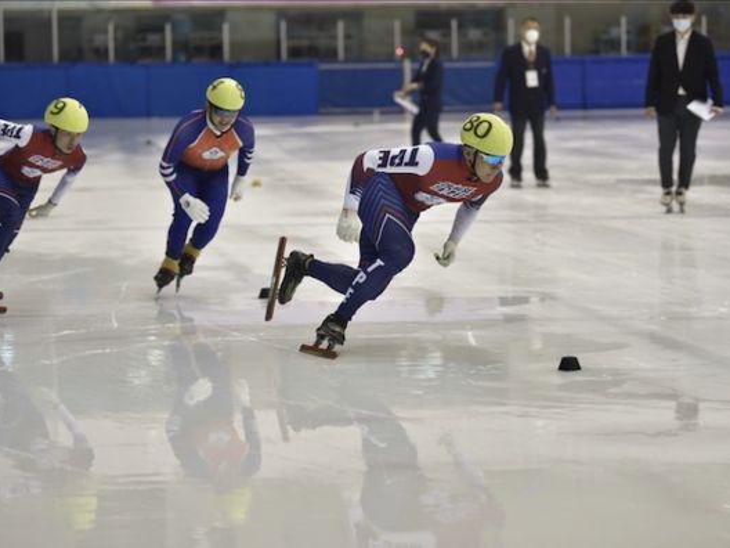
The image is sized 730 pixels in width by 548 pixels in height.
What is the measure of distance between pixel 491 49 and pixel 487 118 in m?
28.8

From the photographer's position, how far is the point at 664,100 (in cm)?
1390

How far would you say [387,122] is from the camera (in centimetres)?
3068

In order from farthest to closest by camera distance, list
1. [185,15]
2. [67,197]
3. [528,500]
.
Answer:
[185,15] > [67,197] > [528,500]

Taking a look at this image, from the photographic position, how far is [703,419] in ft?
21.4

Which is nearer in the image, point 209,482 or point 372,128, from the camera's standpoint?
point 209,482

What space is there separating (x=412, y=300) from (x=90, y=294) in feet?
6.52

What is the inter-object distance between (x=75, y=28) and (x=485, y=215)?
22.2m

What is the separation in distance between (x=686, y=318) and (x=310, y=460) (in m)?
3.67

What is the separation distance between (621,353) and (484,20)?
2916 centimetres

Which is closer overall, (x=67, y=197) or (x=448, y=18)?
(x=67, y=197)

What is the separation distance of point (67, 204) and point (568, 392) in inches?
387

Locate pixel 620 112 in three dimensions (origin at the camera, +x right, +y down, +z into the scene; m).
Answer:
(4.89, -3.09, 32.96)

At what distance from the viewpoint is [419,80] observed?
20602 millimetres

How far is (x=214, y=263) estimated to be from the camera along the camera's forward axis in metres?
11.8

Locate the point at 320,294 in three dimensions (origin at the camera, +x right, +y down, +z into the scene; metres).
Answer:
(-0.27, 0.12, 10.30)

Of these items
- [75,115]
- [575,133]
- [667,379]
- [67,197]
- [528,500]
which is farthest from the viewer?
[575,133]

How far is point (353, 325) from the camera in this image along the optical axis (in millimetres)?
9055

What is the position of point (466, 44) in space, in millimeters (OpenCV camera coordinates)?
(2149, -4839, 36339)

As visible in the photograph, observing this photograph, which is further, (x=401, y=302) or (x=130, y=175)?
(x=130, y=175)

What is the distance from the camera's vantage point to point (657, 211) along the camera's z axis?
14.5 meters

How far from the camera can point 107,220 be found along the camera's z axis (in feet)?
48.2

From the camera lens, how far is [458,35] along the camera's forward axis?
36337 mm
